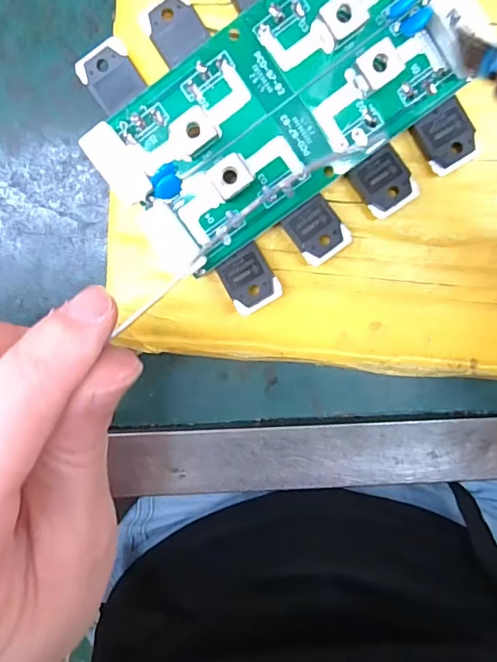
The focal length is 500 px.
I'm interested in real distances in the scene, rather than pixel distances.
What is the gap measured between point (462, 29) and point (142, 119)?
0.09 meters

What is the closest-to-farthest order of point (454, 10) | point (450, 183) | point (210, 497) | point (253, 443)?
point (454, 10) → point (450, 183) → point (253, 443) → point (210, 497)

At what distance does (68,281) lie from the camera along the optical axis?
6.85 inches

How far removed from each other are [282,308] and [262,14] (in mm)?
87

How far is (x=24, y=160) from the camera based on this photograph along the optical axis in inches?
6.52

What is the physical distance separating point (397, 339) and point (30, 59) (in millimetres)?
154

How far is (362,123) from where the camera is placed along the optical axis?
0.475 ft

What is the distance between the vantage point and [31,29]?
0.16 m

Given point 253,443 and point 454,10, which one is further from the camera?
point 253,443

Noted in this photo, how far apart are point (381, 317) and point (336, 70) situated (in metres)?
0.08

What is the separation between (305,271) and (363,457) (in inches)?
3.34

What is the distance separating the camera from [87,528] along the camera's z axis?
122mm

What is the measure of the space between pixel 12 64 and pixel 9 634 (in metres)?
0.17

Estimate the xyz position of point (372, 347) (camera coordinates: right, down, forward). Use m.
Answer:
(0.041, 0.005, 0.167)

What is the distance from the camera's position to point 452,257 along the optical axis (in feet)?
0.53

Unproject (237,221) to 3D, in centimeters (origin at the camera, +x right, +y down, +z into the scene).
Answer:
(-0.3, -3.4, 15.1)

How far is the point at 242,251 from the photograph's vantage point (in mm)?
154

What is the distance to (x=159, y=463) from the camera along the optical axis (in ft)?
0.60

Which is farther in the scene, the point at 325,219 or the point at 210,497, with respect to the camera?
the point at 210,497

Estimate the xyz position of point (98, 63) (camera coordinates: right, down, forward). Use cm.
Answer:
(-4.4, -7.8, 14.1)

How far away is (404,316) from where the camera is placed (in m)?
0.17

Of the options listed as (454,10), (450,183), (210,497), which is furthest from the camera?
(210,497)
